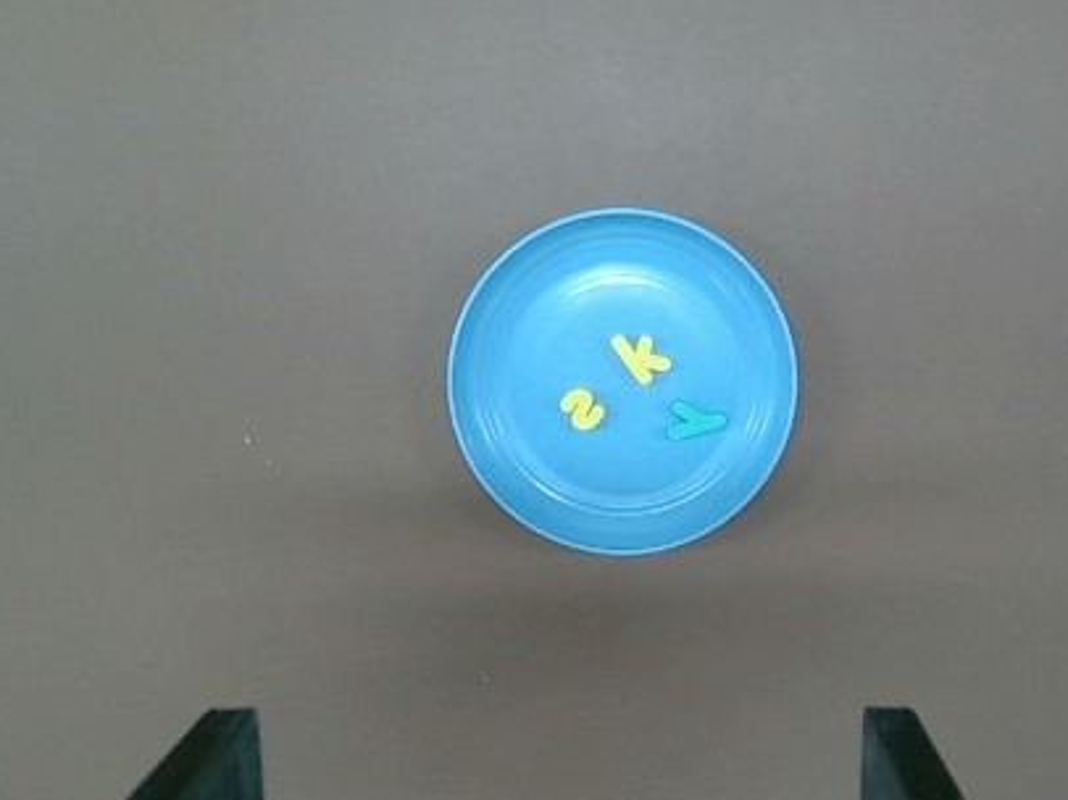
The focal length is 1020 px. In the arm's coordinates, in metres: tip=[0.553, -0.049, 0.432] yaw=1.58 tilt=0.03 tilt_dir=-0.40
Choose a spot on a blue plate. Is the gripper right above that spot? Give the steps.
Blue plate: pixel (624, 353)
Where the gripper would land: (622, 365)
Offset right in the picture ≈ 0.001 m
Offset up in the picture ≈ 0.007 m
Picture right, in the arm's axes = (cos(yaw), sin(yaw)) = (cos(1.58), sin(1.58)) = (-0.009, 1.000)
Picture up, in the arm's axes = (-sin(yaw), cos(yaw)) = (-1.000, -0.009)
Move = offset right × picture right + offset up × picture up = 0.001 × (-0.009, 1.000) + 0.007 × (-1.000, -0.009) = (-0.007, 0.001) m
Goal = tip + move = (0.553, -0.049) + (-0.007, 0.001) = (0.546, -0.048) m
Distance to move = √((-0.007)² + 0.001²) = 0.007 m
Lined up (within 0.02 m)? 0.007 < 0.02, so yes
